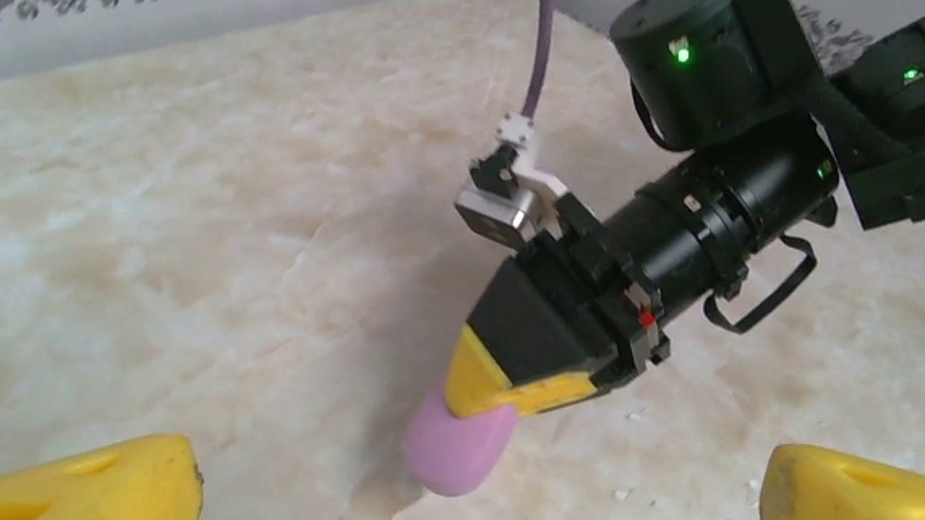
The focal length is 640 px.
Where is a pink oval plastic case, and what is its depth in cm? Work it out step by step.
Location: (452, 447)
Edges: (413, 419), (496, 461)
Size in pixels = sqrt((496 - 413)^2 + (461 - 419)^2) = 93 px
True size ≈ 4.2 cm
Distance from the camera = focal length * true size / size in pixels = 640 * 4.2 / 93 = 28.9 cm
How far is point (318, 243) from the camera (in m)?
0.42
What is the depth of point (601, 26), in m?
0.85
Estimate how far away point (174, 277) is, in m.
0.37
